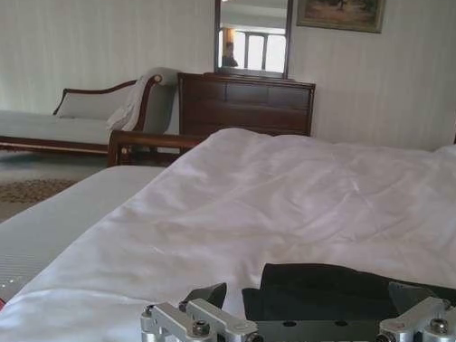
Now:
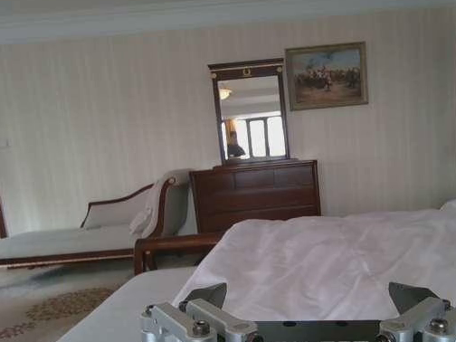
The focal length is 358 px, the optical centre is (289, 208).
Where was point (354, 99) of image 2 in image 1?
[366, 24]
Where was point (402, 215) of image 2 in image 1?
[395, 150]
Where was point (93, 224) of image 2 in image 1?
[67, 113]
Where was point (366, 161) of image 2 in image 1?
[366, 96]
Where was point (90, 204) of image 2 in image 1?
[66, 92]
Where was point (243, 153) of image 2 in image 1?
[238, 66]
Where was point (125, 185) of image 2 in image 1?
[106, 77]
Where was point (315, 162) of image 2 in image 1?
[313, 86]
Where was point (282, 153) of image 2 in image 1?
[280, 72]
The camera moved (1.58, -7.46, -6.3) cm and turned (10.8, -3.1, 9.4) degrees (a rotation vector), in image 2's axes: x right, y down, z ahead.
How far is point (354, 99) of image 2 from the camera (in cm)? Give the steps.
In image 1: (366, 24)
Lens distortion: small
Corrected for the turn = (366, 24) rotated by (-10.8, 3.1, -9.4) degrees = (356, 90)
Shift in y = 90 - 99 = -9 px, too small to triangulate
Estimated depth ≈ 363.7 cm
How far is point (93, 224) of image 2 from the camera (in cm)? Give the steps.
In image 1: (67, 113)
Lens distortion: small
Corrected for the turn = (67, 113) rotated by (-10.8, 3.1, -9.4) degrees = (91, 218)
Shift in y = 218 - 224 = -6 px, too small to triangulate
Estimated depth ≈ 360.3 cm
